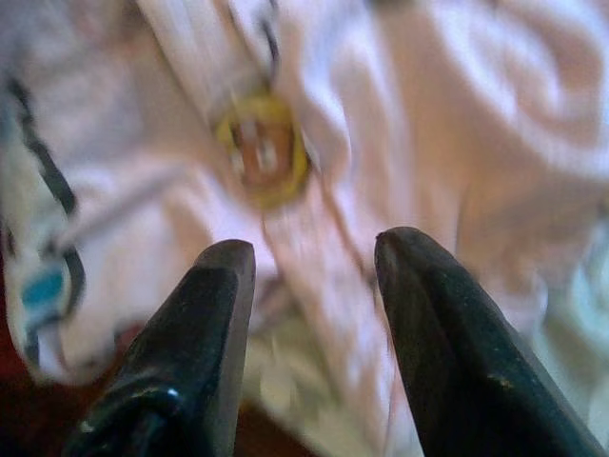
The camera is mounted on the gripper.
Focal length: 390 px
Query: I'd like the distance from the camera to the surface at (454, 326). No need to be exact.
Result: It's 6 cm away.
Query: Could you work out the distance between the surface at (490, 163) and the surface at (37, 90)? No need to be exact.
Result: About 26 cm, straight-line.
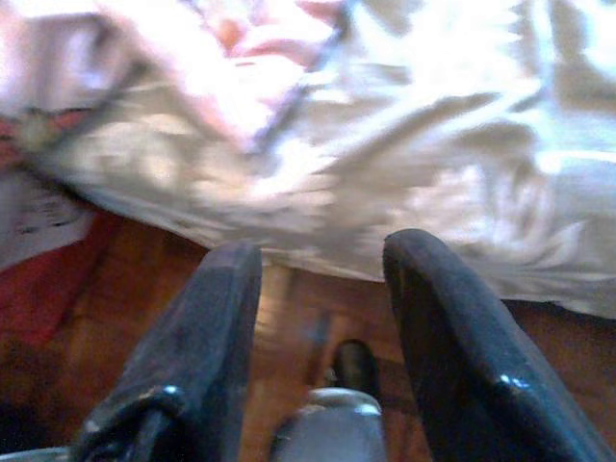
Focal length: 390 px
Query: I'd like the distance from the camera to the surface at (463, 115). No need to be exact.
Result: It's 25 cm away.
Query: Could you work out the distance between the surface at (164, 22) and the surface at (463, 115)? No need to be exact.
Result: About 20 cm, straight-line.
